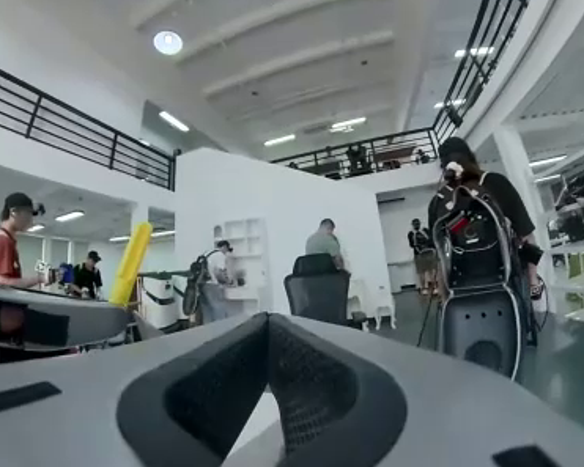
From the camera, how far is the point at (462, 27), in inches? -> 142.3 inches.
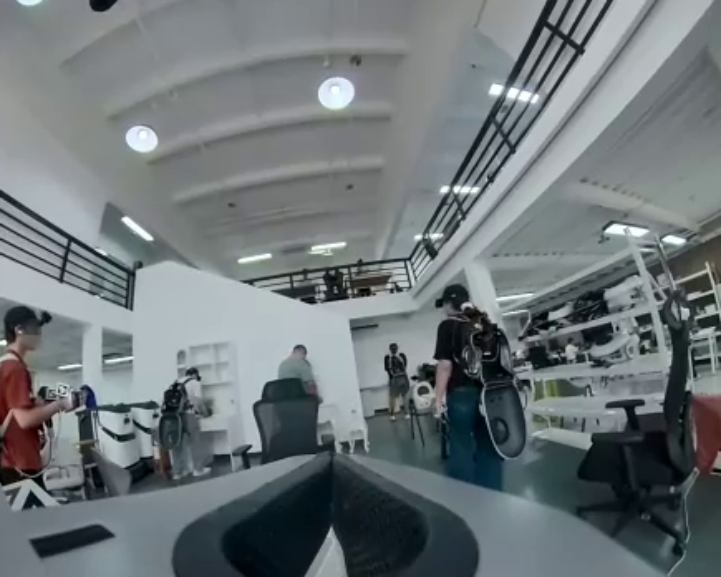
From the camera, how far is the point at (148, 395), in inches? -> 116.6 inches.
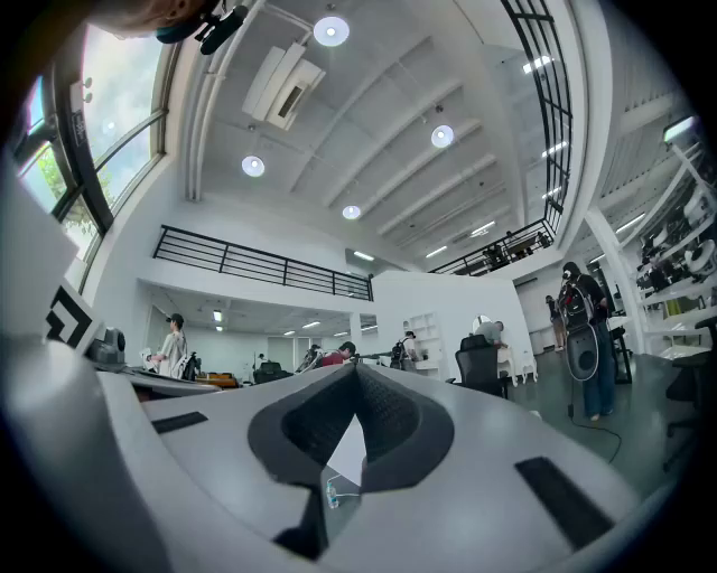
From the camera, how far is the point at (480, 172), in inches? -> 172.0 inches.
